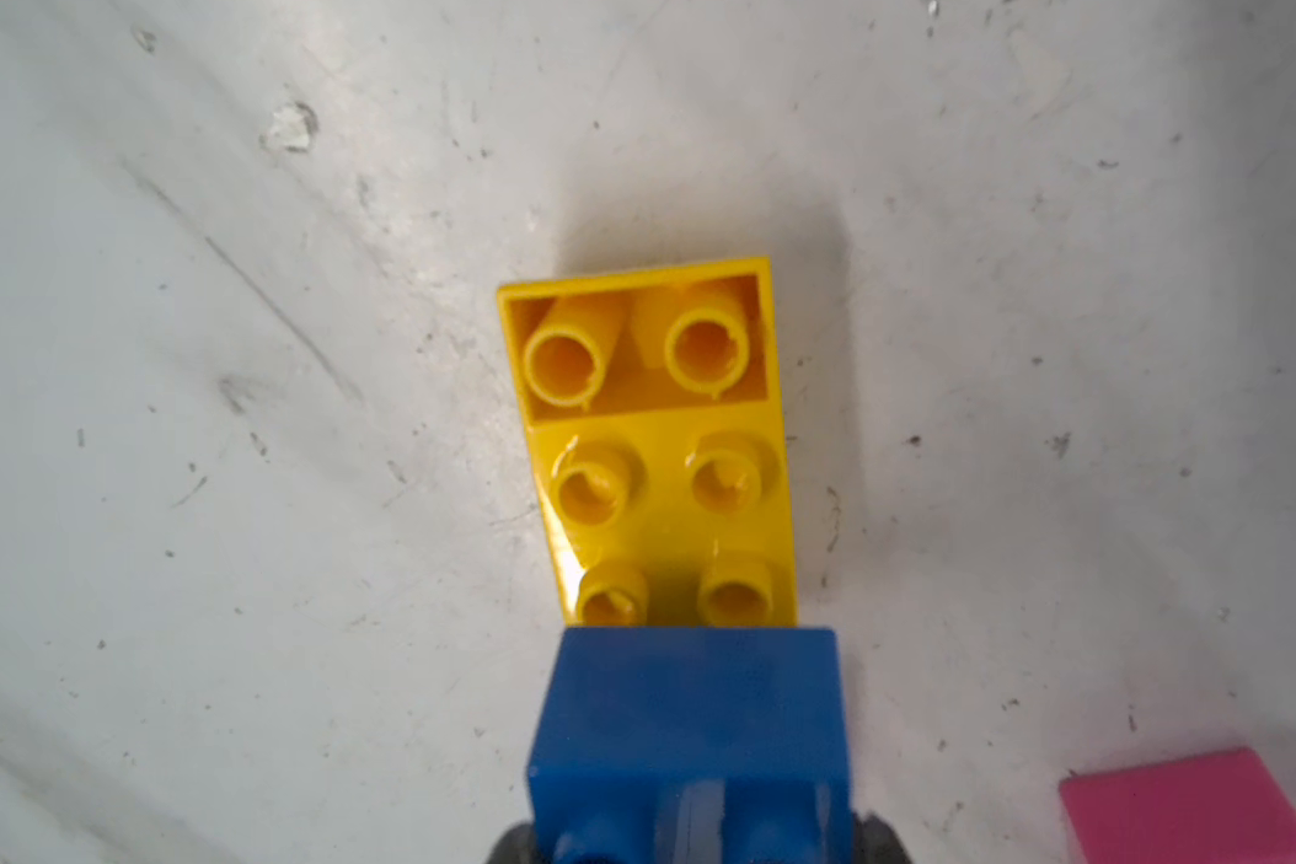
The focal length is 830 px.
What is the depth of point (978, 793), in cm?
14.4
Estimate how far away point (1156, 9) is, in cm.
9.5
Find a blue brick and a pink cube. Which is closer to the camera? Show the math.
Blue brick: at (689, 760), depth ≈ 8.2 cm
Pink cube: at (1197, 857), depth ≈ 12.5 cm
Comparison: 8.2 < 12.5
Closer to the camera: blue brick
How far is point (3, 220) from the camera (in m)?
0.11
